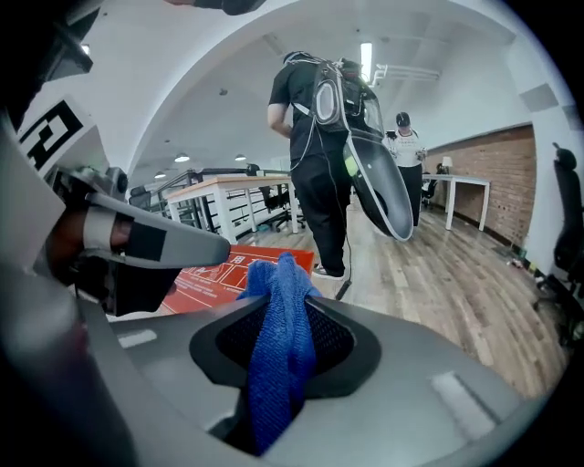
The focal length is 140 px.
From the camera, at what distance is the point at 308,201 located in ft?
2.367

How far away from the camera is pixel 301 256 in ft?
0.820

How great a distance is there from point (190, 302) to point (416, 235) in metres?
2.004

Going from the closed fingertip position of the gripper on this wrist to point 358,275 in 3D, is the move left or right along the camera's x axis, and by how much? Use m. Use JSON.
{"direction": "right", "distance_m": 0.496}

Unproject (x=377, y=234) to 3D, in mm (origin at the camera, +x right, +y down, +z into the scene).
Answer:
(1054, 63, 1517)

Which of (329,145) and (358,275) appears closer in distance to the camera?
(329,145)

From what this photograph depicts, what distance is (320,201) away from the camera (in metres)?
0.692

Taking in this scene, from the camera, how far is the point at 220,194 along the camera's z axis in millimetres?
699

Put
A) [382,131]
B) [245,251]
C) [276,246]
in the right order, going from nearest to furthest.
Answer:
[245,251] → [382,131] → [276,246]

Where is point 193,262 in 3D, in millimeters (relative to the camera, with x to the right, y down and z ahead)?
(-63, 21, 78)

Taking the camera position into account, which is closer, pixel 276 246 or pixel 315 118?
pixel 315 118

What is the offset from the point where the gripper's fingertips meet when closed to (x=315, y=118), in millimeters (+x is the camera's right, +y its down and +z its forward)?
(119, -560, 415)

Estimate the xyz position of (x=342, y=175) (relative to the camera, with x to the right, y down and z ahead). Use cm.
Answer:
(26.0, -27.1, 63.9)

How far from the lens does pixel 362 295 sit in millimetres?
734

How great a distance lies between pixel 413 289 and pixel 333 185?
824 millimetres

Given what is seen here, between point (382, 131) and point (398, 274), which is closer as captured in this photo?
point (382, 131)

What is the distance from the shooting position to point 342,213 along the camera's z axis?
0.739m

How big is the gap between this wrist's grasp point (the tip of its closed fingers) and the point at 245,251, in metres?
0.182

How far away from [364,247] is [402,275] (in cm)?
50.7

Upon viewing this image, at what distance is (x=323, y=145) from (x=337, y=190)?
0.227 meters

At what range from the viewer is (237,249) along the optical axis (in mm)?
276

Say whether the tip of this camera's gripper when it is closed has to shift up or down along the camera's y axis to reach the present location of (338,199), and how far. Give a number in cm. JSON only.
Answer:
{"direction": "up", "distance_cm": 21.2}

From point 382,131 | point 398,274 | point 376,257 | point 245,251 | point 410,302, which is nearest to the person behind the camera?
point 245,251

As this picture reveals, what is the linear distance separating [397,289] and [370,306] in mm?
237

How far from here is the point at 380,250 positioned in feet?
3.877

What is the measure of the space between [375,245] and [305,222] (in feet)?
4.086

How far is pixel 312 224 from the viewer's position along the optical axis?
2.574 feet
